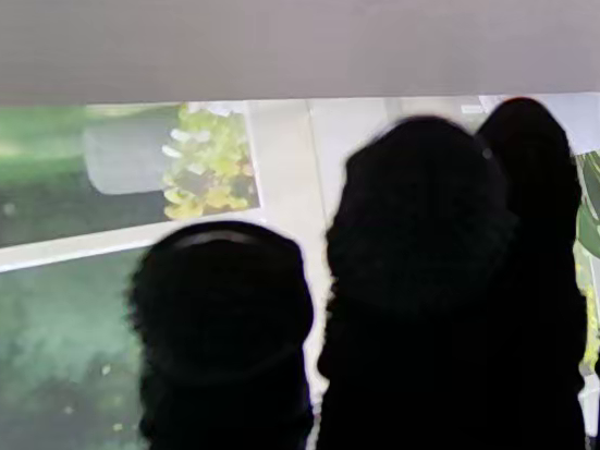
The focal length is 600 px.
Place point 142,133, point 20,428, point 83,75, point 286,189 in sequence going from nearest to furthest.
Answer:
point 83,75
point 20,428
point 142,133
point 286,189

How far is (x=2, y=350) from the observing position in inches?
14.82

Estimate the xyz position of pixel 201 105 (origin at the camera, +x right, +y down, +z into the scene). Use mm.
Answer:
(-61, -80, 423)

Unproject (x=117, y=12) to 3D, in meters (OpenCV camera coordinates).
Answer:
(-0.068, -0.082, 0.251)

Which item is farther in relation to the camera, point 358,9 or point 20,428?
point 20,428

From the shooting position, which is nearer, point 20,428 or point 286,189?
point 20,428

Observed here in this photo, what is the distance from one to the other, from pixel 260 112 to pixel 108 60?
141mm

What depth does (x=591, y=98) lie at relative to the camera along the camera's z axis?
0.59 meters

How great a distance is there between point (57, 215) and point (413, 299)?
0.35 metres

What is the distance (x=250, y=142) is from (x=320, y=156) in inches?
2.03

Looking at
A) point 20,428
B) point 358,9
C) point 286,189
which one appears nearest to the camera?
point 358,9

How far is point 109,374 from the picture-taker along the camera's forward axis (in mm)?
397

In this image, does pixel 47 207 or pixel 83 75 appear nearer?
pixel 83 75

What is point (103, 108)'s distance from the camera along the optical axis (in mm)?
399

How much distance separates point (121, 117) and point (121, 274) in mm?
95

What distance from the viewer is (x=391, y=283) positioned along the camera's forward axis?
0.07 meters

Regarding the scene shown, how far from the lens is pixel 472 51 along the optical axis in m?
0.36

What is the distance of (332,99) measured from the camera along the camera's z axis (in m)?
0.46

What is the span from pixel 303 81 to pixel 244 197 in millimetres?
92

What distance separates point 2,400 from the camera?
1.234 feet

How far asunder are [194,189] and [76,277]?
0.08m

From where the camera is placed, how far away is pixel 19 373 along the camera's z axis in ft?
1.25

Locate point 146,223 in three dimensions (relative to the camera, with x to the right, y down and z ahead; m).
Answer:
(-0.089, -0.002, 0.406)
